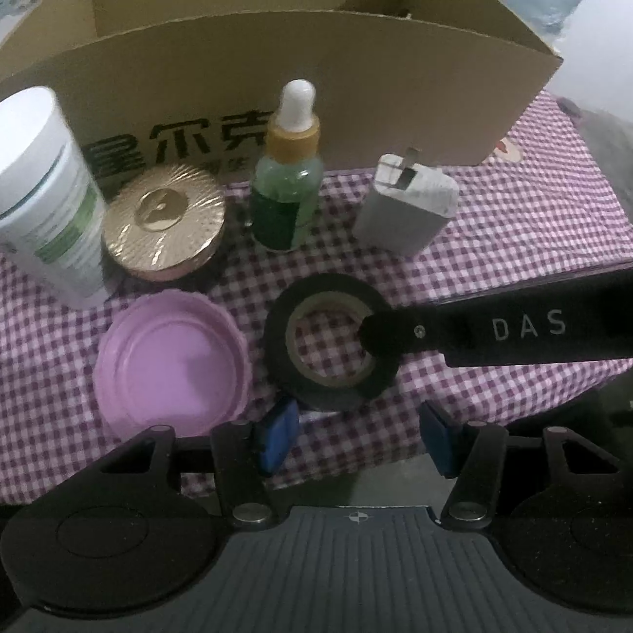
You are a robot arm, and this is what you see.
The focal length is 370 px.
What depth does the camera see the cardboard box @ (154,82) at?
a) 0.10 m
b) 0.03 m
c) 0.06 m
a)
Would a ruler show the white charger @ (408,203) as wider than 0.026 m?
a) No
b) Yes
b)
Give the depth of the purple lid @ (173,363) relative to the camera.
a) 0.15 m
b) 0.09 m
a)
